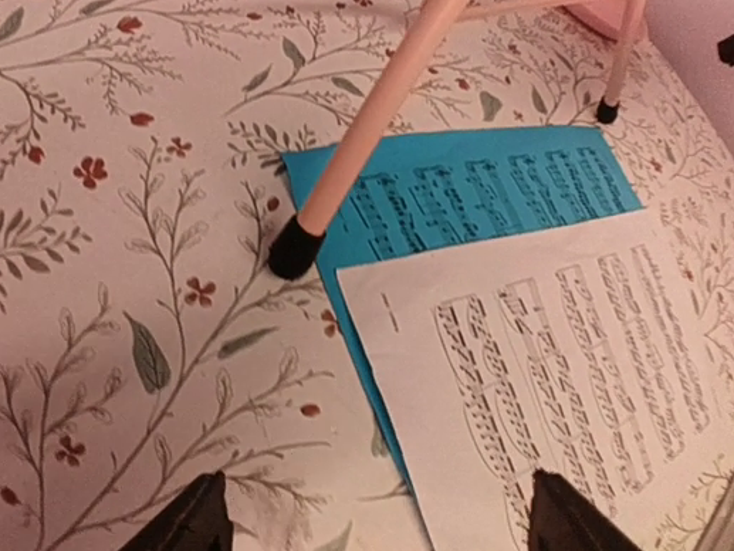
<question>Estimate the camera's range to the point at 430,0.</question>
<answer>Roughly 158 millimeters.</answer>
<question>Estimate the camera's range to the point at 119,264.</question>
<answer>Roughly 190 millimeters.</answer>
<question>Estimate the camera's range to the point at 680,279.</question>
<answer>Roughly 346 millimeters.</answer>
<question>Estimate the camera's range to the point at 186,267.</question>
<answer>Roughly 202 millimeters.</answer>
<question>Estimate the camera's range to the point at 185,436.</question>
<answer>Roughly 176 millimeters.</answer>
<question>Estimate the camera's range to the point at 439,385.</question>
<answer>Roughly 226 millimeters.</answer>
